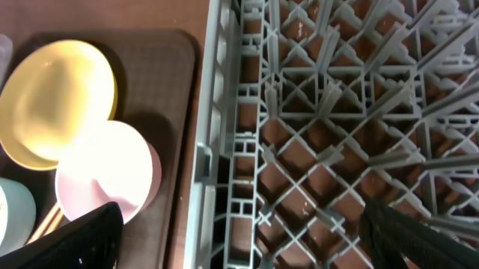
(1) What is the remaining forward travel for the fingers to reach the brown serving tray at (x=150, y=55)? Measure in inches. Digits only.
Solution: 11
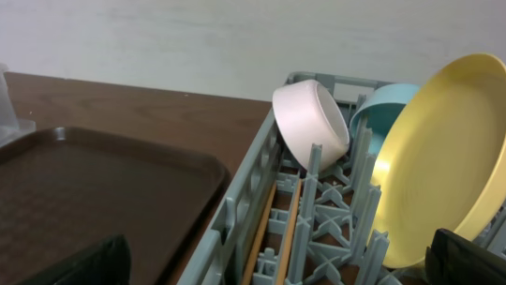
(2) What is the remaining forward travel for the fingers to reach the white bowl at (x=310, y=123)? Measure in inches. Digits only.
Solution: 10
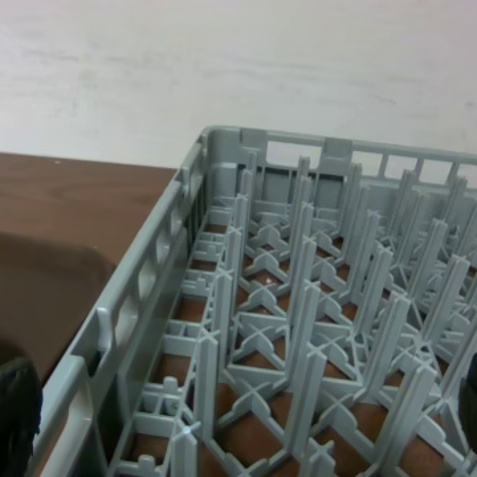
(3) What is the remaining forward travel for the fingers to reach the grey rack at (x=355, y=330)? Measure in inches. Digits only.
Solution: 8
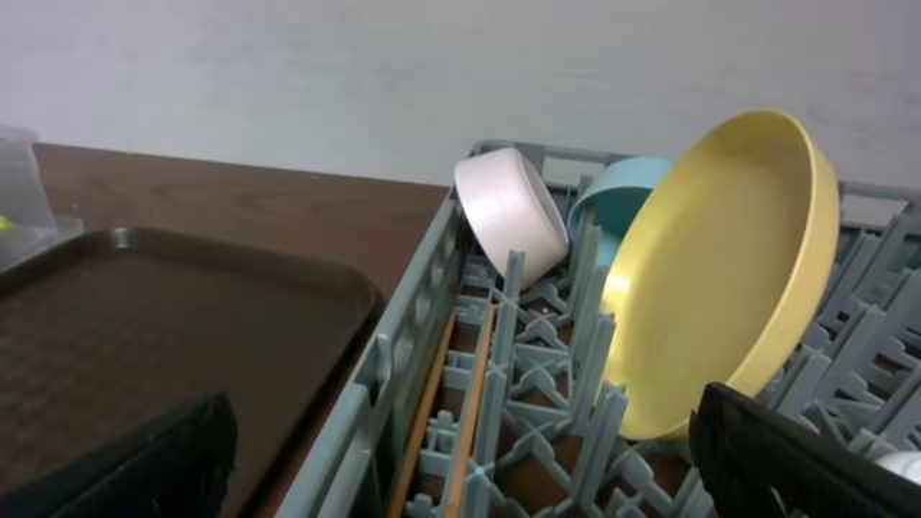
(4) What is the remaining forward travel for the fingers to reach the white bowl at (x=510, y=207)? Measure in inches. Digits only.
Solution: 10
